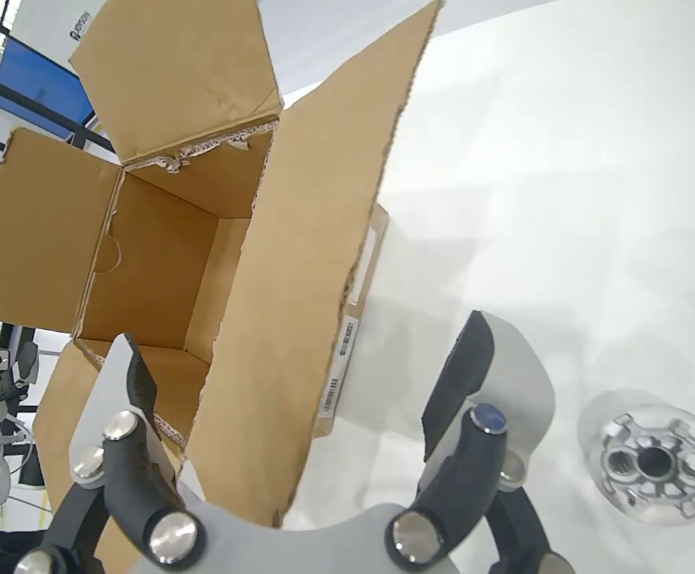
The distance between the lens and the round metal fitting at (658, 463) is 16.3 cm.
From the viewpoint of this photo, the spot at (52, 465) is 26.4 cm away.
The difference in camera distance, the spot at (150, 123) minus the spot at (547, 479), is 8.4 cm.
The photo places the spot at (557, 537) at a depth of 21.2 cm.
Seen from the camera, of the spot at (536, 568) and the spot at (526, 137) the further one is the spot at (526, 137).
The spot at (429, 303) is at a depth of 30.0 cm.
